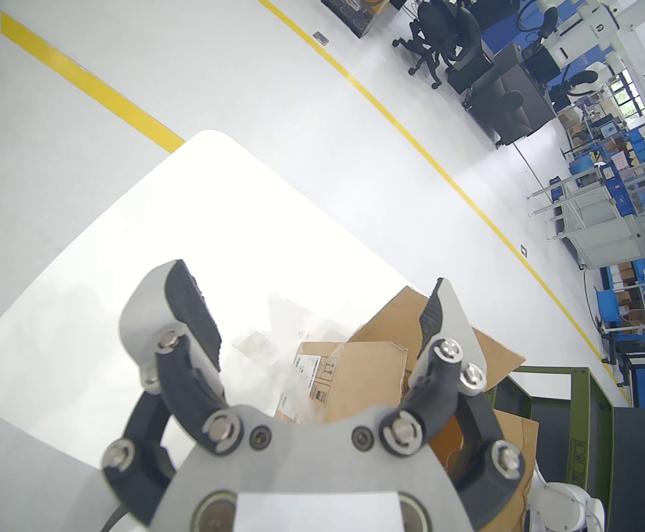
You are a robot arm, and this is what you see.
The distance from the camera to the box seen at (352,373) is 0.9 feet.
Point (496,254) appears at a camera distance of 7.4 feet.
The estimated depth of point (561,362) from the camera is 8.0 feet.
The range from the camera to point (250,15) is 4.9 feet.
Point (239,84) has a depth from the camera of 4.3 feet.
The camera's distance to point (280,271) comes out to 1.6 feet.
